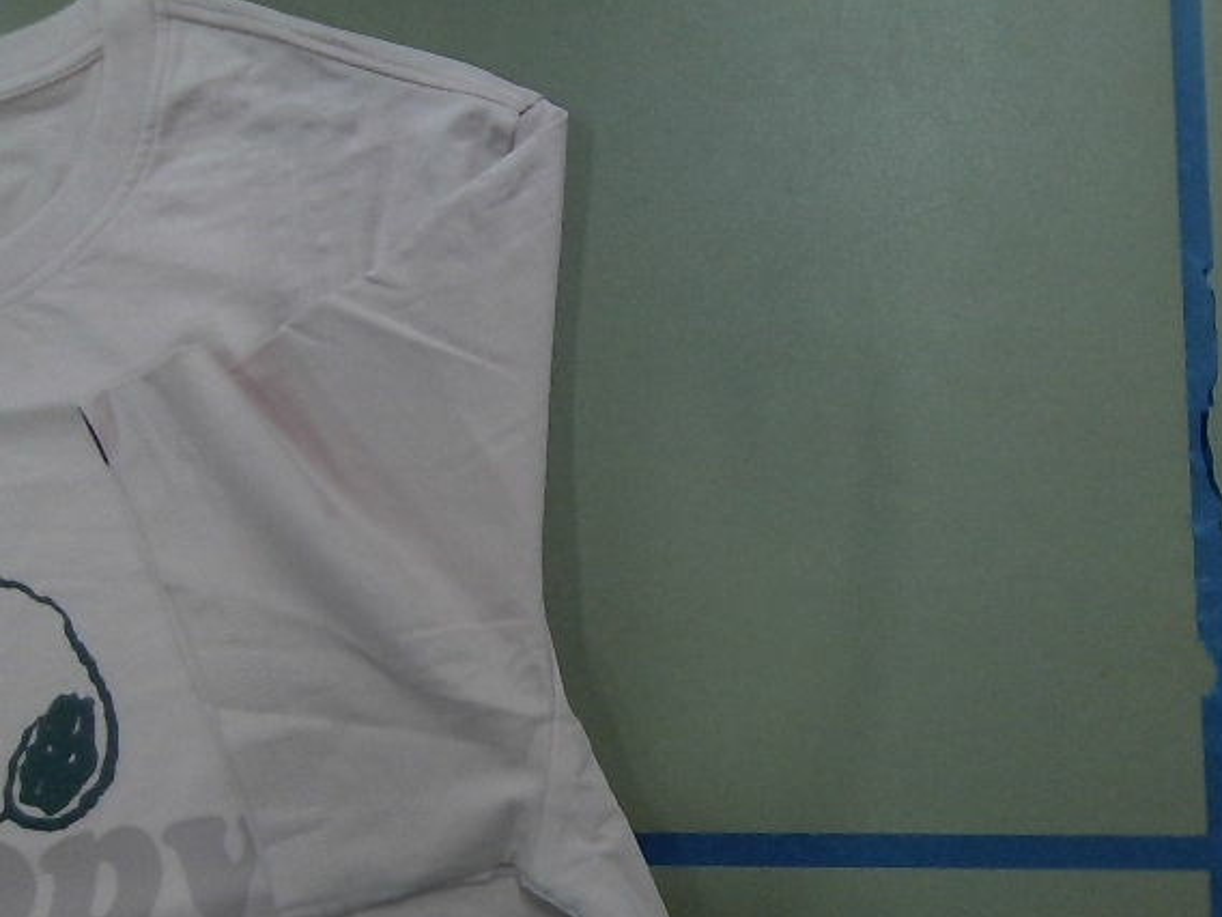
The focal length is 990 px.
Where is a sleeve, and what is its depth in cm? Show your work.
Location: (332, 485)
Opposite edges: (335, 290), (541, 819)
Apparent size = √((541 - 335)² + (819 - 290)²) = 568 px
Physical size ≈ 17.6 cm
Depth = focal length × physical size / apparent size = 990 × 17.6 / 568 = 30.7 cm
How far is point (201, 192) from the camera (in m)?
0.32
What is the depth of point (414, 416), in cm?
31.4
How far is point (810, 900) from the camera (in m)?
0.29
